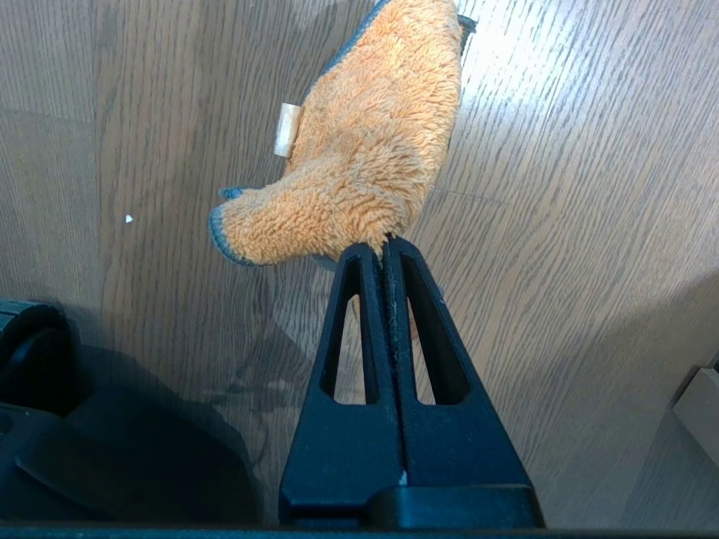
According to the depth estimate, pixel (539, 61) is 15.4 inches from the camera.
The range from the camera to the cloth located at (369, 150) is 5.7 inches.
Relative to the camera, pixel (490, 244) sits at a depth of 17.9 inches.
